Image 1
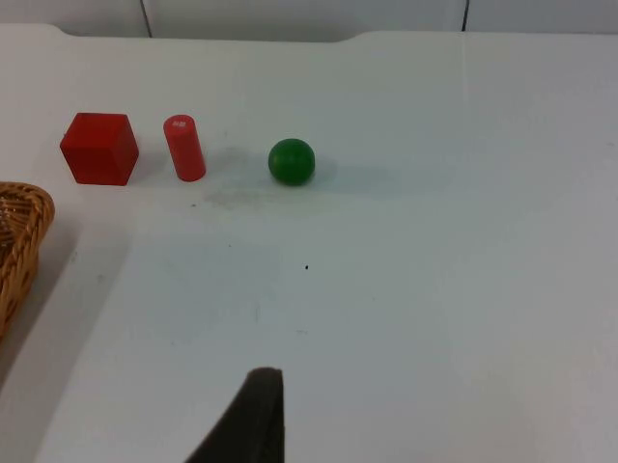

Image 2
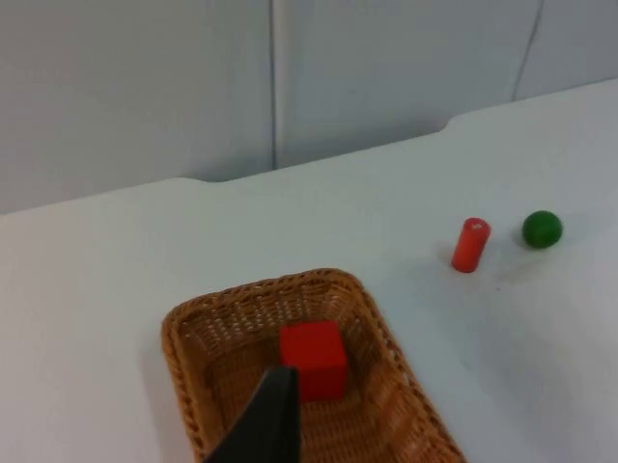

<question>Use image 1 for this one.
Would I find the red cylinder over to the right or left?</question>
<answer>left</answer>
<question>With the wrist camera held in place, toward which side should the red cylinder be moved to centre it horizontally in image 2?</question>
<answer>left</answer>
